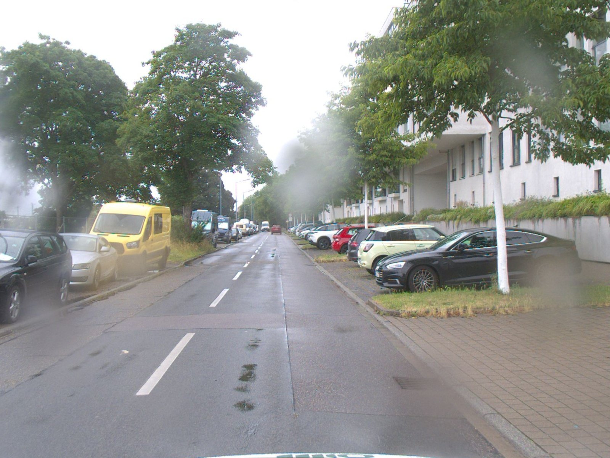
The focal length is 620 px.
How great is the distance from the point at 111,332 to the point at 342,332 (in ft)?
11.7

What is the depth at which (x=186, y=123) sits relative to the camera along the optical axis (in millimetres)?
35325

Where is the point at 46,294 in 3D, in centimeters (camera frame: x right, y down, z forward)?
(-504, 121, 1191)

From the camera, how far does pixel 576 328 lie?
354 inches

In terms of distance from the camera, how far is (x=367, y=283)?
57.6 feet

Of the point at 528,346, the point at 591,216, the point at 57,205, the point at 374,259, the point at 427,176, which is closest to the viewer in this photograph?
the point at 528,346

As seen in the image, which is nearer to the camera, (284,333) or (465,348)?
(465,348)

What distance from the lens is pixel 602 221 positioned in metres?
19.5

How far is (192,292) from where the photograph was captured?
15335 mm

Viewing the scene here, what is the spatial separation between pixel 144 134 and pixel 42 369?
28362 millimetres

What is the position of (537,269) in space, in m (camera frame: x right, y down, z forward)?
(5.21, 0.86, 13.90)

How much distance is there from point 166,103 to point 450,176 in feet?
73.6

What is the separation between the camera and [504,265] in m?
12.0

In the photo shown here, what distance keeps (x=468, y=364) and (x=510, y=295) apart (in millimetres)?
5044

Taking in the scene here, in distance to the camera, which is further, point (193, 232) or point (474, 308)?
point (193, 232)

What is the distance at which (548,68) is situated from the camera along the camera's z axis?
37.9 ft

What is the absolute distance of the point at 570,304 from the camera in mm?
10975

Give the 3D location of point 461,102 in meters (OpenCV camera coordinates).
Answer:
(2.70, -2.07, 10.66)

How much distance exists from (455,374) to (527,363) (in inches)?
36.9

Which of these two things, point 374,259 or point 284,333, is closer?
point 284,333

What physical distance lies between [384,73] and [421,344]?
167 inches

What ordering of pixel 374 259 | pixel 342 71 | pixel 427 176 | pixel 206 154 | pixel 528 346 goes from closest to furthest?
pixel 528 346, pixel 342 71, pixel 374 259, pixel 206 154, pixel 427 176

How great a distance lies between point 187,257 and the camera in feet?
104
